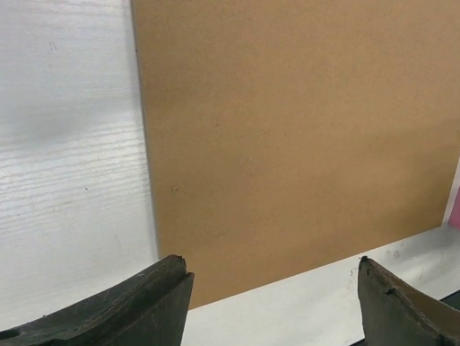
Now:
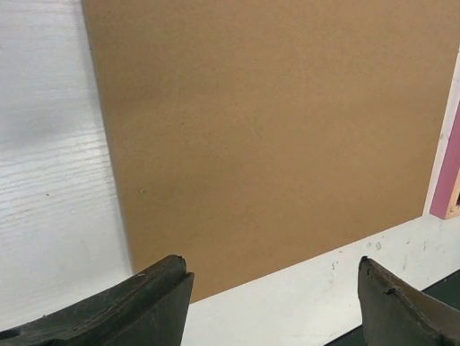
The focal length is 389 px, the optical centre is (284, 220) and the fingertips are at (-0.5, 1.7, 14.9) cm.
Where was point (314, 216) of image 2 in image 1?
[336, 221]
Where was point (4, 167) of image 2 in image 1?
[49, 160]
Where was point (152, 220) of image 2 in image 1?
[182, 218]
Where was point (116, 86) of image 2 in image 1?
[157, 87]
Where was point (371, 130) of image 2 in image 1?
[395, 139]
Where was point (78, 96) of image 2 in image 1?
[122, 95]
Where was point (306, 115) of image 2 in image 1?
[334, 122]
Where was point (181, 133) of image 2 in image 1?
[215, 134]
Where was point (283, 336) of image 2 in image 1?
[299, 340]
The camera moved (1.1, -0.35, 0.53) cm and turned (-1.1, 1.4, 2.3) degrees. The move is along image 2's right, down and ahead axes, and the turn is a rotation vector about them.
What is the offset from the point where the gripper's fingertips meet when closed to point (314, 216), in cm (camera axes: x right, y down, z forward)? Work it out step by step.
In image 1: (336, 221)
Lens distortion: small
Without the rotation = (336, 221) rotated by (1.1, -1.4, -2.3) degrees = (326, 212)
Parallax in x = 326 - 314 = 12 px
Pixels from centre = 326 - 284 = 42 px
Depth = (focal length × move right - pixels from centre × move ahead) / parallax = (389 × 1.1 - 42 × 0.53) / 12 = (427.9 - 22.26) / 12 = 405.64 / 12 = 33.8 cm
Right of the camera = (x - centre x) × depth / focal length = (314 - 284) × 33.8 / 389 = 2.6 cm
Down from the camera = (y - centre y) × depth / focal length = (216 - 220) × 33.8 / 389 = -0.3 cm
From the fingertips = (right, down, depth) - fingertips = (2.6, -0.3, 33.8) - (-0.5, 1.7, 14.9) = (3.1, -2.0, 18.9) cm
Would the fingertips close on that exact spot? no
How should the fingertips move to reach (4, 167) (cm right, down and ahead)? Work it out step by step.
In image 1: (49, 160)
Lens distortion: small
Without the rotation = (49, 160) rotated by (1.1, -1.4, -2.3) degrees = (33, 161)
Parallax in x = 33 - 4 = 29 px
Pixels from centre = 33 - 284 = -251 px
Depth = (focal length × move right - pixels from centre × move ahead) / parallax = (389 × 1.1 - (-251) × 0.53) / 29 = (427.9 - (-133.03)) / 29 = 560.93 / 29 = 19.3 cm
Right of the camera ≈ -14.1 cm
Down from the camera ≈ -2.7 cm
From the fingertips = (right, down, depth) - fingertips = (-14.1, -2.7, 19.3) - (-0.5, 1.7, 14.9) = (-13.6, -4.4, 4.4) cm
Would the fingertips close on that exact spot? no
